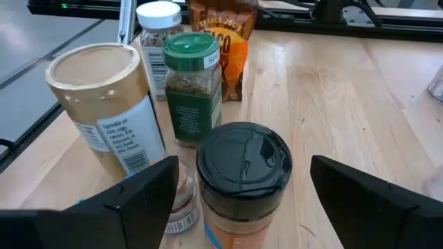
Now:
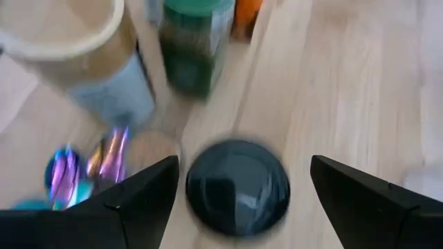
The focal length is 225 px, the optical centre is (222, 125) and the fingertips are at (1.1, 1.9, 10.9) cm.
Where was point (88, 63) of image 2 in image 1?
[112, 94]
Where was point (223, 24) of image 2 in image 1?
[213, 65]
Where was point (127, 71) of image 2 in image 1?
[141, 107]
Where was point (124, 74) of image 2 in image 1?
[139, 108]
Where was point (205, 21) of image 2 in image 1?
[199, 61]
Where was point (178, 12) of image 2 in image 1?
[178, 57]
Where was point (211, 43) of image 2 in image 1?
[206, 82]
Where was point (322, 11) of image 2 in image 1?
[295, 72]
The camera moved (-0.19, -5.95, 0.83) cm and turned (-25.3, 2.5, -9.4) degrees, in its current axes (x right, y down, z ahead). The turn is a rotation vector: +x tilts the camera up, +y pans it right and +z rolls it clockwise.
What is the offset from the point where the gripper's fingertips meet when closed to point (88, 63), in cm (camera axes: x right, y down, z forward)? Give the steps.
In image 1: (112, 94)
Lens distortion: small
With the camera's turn undone = (112, 94) rotated by (25.3, -2.5, 9.4) degrees = (92, -49)
Parallax in y = -49 − 63 = -112 px
Pixels from centre = -49 − 125 = -174 px
Depth = (focal length × move down − pixels from centre × move ahead) ÷ parallax = (225 × (-5.95) − (-174) × 0.83) ÷ (-112) = (-1338.75 − (-144.42)) ÷ (-112) = -1194.33 ÷ (-112) = 10.7 cm
Right of the camera = (x − centre x) × depth ÷ focal length = (88 − 222) × 10.7 ÷ 225 = -6.4 cm
Down from the camera = (y − centre y) × depth ÷ focal length = (63 − 125) × 10.7 ÷ 225 = -2.9 cm
Offset = (right, down, depth) − fingertips = (-6.4, -2.9, 10.7) − (1.1, 1.9, 10.9) = (-7.5, -4.8, -0.2) cm
Between the fingers? no
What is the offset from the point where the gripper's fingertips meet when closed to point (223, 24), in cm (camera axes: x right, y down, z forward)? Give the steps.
In image 1: (213, 65)
Lens distortion: small
With the camera's turn undone = (213, 65) rotated by (25.3, -2.5, 9.4) degrees = (222, -67)
Parallax in y = -67 − 24 = -91 px
Pixels from centre = -67 − 125 = -192 px
Depth = (focal length × move down − pixels from centre × move ahead) ÷ parallax = (225 × (-5.95) − (-192) × 0.83) ÷ (-91) = (-1338.75 − (-159.36)) ÷ (-91) = -1179.39 ÷ (-91) = 13.0 cm
Right of the camera = (x − centre x) × depth ÷ focal length = (223 − 222) × 13.0 ÷ 225 = 0.1 cm
Down from the camera = (y − centre y) × depth ÷ focal length = (24 − 125) × 13.0 ÷ 225 = -5.8 cm
Offset = (right, down, depth) − fingertips = (0.1, -5.8, 13.0) − (1.1, 1.9, 10.9) = (-1.0, -7.7, 2.1) cm
Between the fingers? no
